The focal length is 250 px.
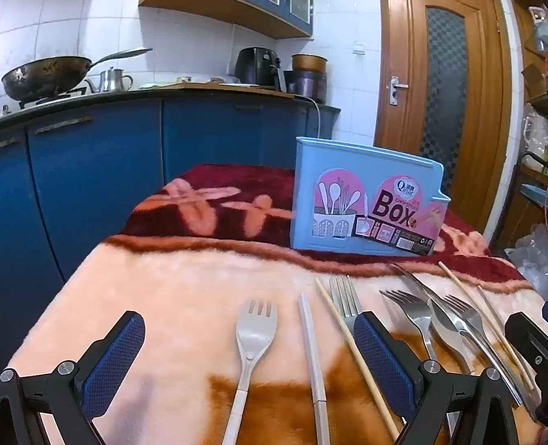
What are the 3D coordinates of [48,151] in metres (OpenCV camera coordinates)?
(-0.498, -0.176, 0.378)

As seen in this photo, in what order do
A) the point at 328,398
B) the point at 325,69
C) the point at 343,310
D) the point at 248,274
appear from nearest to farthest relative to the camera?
the point at 328,398 < the point at 343,310 < the point at 248,274 < the point at 325,69

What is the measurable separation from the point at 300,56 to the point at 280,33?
1.045ft

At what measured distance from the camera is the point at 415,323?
0.146m

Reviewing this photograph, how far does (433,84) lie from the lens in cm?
106.0

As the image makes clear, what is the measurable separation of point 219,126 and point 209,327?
30.66 inches

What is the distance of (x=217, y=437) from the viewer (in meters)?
0.087

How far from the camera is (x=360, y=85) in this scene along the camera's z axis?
4.483 feet

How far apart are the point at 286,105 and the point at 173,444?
1197mm

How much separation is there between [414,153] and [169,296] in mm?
1504

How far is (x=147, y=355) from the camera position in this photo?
0.123 m

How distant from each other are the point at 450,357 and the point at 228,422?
0.160m

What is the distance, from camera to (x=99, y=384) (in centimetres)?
5.4

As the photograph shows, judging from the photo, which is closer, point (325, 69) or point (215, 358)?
point (215, 358)

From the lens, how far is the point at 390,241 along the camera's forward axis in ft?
0.831

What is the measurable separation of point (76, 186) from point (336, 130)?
4.994ft

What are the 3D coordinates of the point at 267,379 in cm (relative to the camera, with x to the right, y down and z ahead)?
(-0.2, 8.8, 12.3)

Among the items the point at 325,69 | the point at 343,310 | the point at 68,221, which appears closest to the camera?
the point at 343,310

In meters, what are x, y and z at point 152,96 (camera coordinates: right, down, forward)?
(-0.314, -0.347, 0.556)

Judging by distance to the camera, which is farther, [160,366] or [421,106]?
[421,106]

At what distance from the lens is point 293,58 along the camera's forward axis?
1.334 meters

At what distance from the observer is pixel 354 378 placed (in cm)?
12.4

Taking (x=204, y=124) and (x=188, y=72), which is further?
(x=188, y=72)
